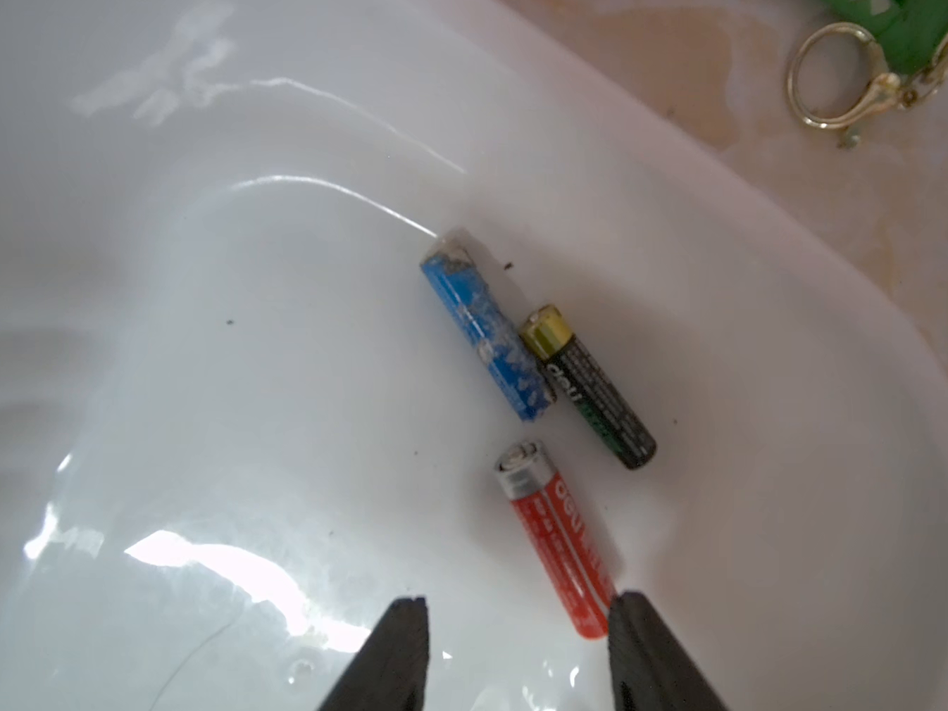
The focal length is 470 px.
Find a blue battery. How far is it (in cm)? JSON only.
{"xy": [449, 269], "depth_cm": 10.2}
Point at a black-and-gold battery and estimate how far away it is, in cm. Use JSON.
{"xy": [576, 375], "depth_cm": 11.1}
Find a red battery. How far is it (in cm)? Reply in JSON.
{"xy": [529, 478], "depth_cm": 11.1}
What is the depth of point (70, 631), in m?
0.109
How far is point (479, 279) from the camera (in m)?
0.105
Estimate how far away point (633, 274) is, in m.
0.119
